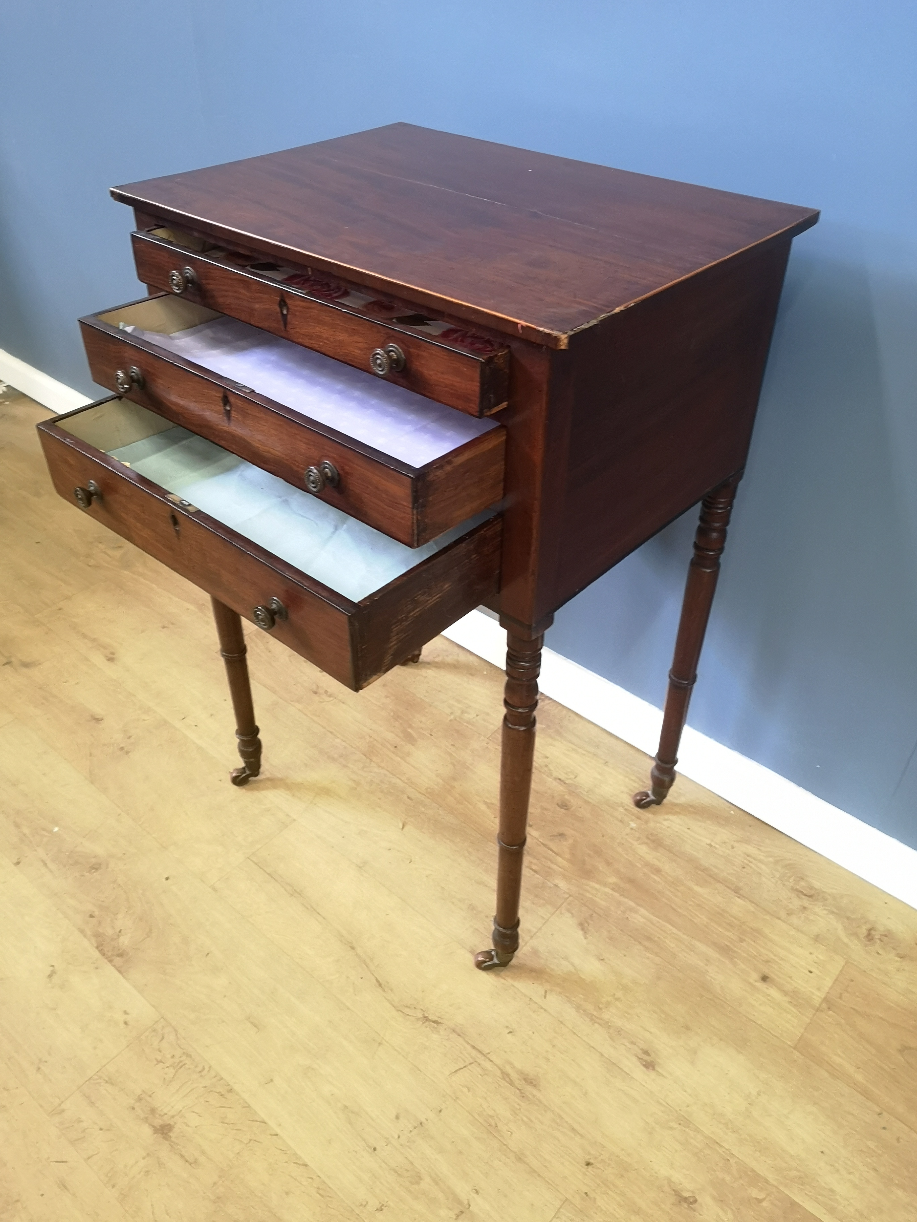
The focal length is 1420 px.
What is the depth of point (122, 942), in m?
1.542
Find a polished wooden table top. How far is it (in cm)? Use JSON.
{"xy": [470, 221], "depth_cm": 123.3}
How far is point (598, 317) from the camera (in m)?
1.071
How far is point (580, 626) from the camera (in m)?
1.774
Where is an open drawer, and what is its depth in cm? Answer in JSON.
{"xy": [269, 541], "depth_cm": 130.8}
